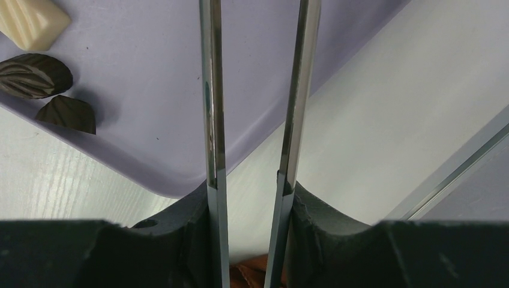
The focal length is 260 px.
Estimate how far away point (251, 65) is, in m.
0.15
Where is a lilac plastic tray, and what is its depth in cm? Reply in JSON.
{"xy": [126, 47], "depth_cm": 14.6}
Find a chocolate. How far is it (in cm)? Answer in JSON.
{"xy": [36, 76], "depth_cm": 13.8}
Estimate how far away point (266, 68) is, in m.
0.15
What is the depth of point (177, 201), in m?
0.10
